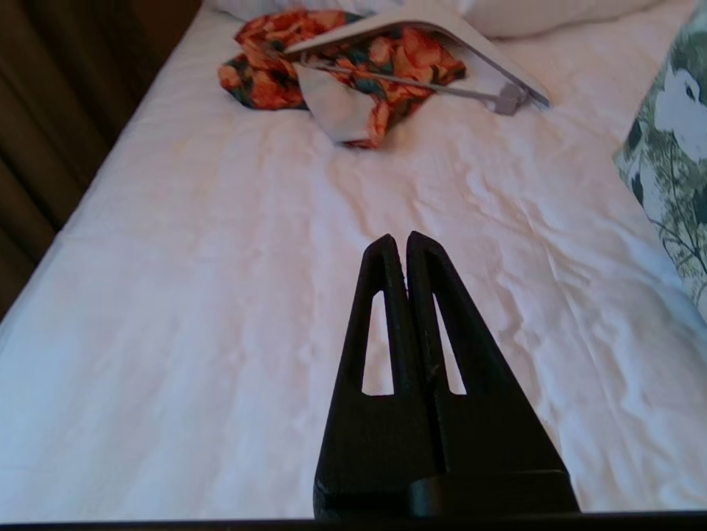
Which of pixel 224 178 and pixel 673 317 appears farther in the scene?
pixel 224 178

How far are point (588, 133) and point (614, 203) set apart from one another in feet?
0.46

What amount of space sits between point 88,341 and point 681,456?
48.0cm

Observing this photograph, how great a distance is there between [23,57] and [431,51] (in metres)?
1.26

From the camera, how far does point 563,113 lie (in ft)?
2.10

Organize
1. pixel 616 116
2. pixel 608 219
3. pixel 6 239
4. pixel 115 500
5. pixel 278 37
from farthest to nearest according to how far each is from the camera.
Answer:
1. pixel 6 239
2. pixel 278 37
3. pixel 616 116
4. pixel 608 219
5. pixel 115 500

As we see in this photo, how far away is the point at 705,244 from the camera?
293 millimetres

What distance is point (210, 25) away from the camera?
1.02 m

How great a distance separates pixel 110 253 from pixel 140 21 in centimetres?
158.1

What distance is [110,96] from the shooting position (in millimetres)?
1641

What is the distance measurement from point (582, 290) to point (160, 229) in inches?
17.66

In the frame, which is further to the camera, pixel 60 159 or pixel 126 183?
pixel 60 159

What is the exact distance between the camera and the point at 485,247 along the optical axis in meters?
0.48

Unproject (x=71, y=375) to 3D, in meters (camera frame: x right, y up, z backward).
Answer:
(-0.241, -0.094, -0.406)

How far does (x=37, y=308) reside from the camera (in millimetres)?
468

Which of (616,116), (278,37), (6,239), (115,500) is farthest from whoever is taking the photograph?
(6,239)

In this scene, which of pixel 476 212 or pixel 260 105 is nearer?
pixel 476 212

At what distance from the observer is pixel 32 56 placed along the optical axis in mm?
1395

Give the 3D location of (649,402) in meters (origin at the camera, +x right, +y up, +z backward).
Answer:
(0.217, -0.100, -0.342)

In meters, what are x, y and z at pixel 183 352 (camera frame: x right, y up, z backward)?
(-0.148, -0.076, -0.416)

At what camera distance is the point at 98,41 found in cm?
161.3

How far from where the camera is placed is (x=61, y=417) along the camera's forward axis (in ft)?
1.23

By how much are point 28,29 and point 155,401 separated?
58.40 inches
